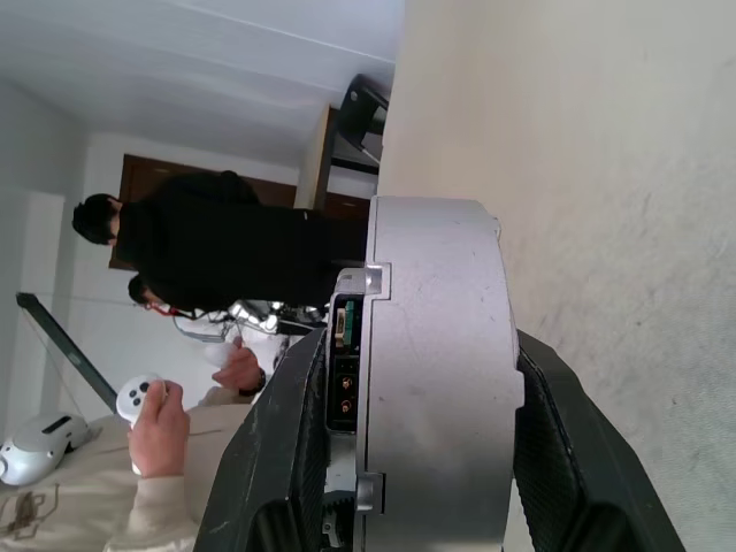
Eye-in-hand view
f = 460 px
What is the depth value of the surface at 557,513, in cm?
About 6.7cm.
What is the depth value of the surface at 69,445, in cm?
About 83.0cm.
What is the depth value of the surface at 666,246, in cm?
About 19.9cm.
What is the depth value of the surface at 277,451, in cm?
About 6.5cm.
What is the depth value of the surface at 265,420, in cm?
About 7.1cm.
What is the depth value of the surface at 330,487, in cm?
About 11.0cm.
